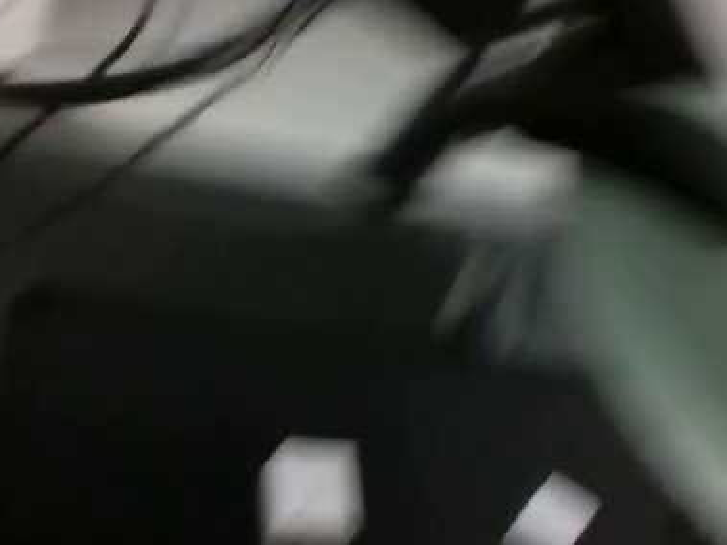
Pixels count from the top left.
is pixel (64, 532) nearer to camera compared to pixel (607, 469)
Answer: Yep.
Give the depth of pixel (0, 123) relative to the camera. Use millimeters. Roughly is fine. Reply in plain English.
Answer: 786 mm.
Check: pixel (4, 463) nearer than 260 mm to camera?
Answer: Nope.
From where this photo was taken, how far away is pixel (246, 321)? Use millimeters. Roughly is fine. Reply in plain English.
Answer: It's roughly 765 mm from the lens.
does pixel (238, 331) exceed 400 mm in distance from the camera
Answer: Yep.
